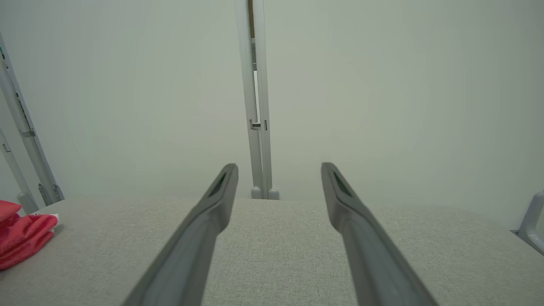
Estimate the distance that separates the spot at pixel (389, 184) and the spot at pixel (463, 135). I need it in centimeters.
26.4 centimeters.
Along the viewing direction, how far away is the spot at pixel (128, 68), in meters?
0.733 meters.
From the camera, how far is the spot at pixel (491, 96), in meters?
0.588 meters.
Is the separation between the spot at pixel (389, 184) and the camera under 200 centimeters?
Yes.
